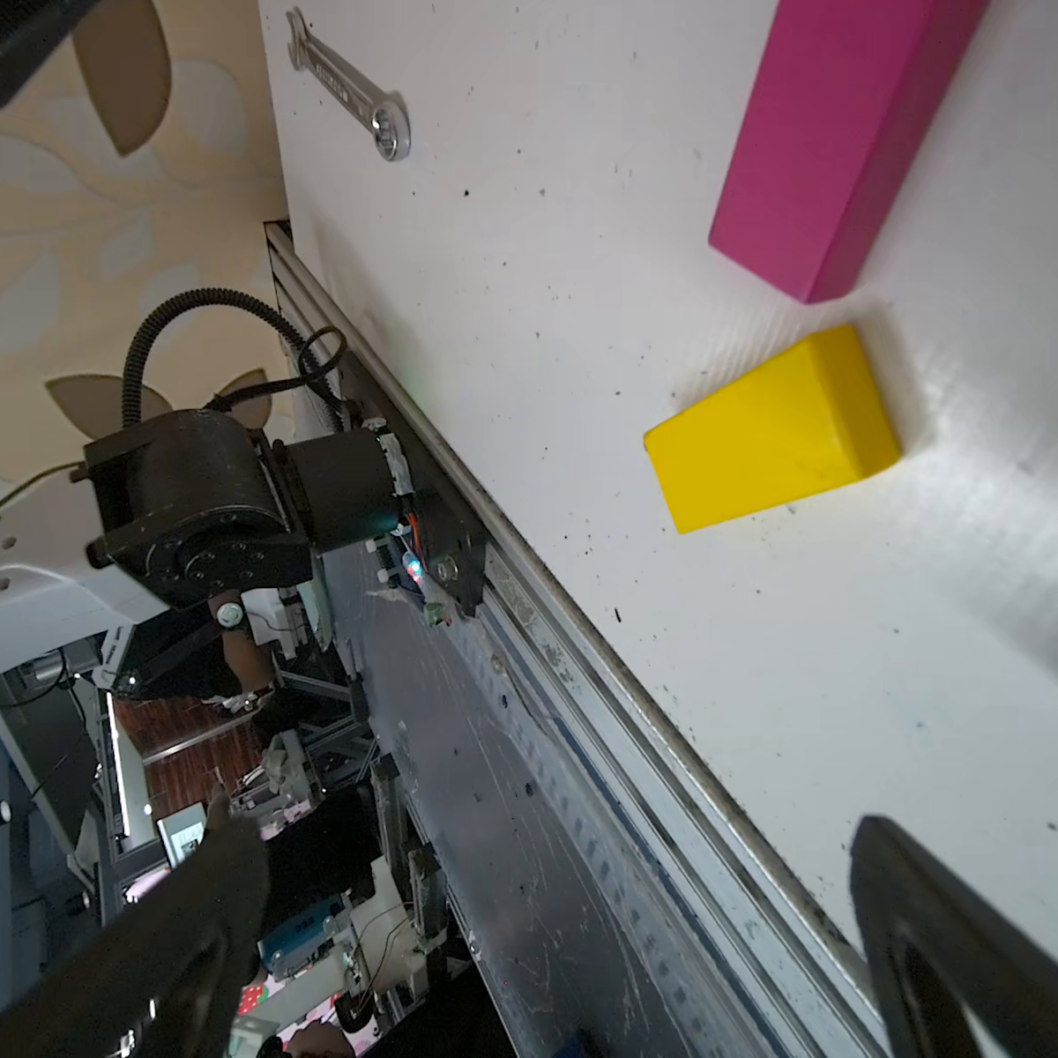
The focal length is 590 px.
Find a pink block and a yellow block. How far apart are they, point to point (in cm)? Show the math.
Pink block: pixel (858, 60), depth ≈ 9.3 cm
Yellow block: pixel (793, 431), depth ≈ 12.0 cm
Difference across the image ≈ 5.1 cm
Depth difference = 12.0 - 9.3 = 2.7 cm
Straight-line distance = sqrt(difference across the image^2 + depth difference^2) = sqrt(5.1^2 + 2.7^2) = 5.8 cm
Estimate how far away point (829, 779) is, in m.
0.150
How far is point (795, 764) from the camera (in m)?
0.158
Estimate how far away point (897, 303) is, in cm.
10.8
